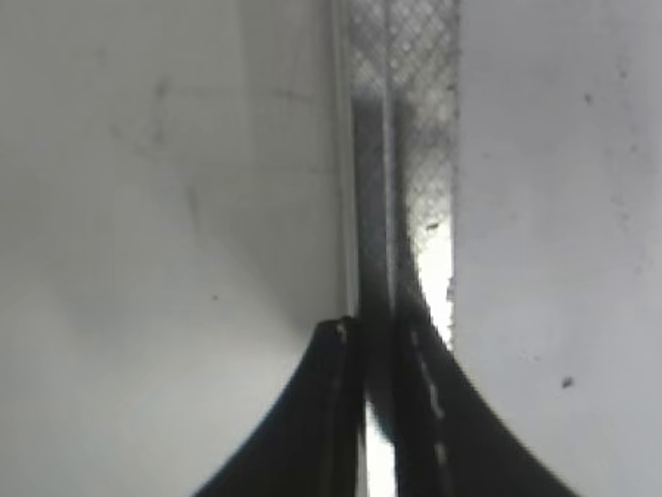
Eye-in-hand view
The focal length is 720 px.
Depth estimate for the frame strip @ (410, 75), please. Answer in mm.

103 millimeters

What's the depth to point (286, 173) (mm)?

112 millimeters

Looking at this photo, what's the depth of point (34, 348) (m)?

0.128 meters

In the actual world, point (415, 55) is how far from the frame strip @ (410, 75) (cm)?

0.3 centimeters

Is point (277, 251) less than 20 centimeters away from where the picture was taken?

yes

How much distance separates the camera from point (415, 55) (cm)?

10.2 centimeters

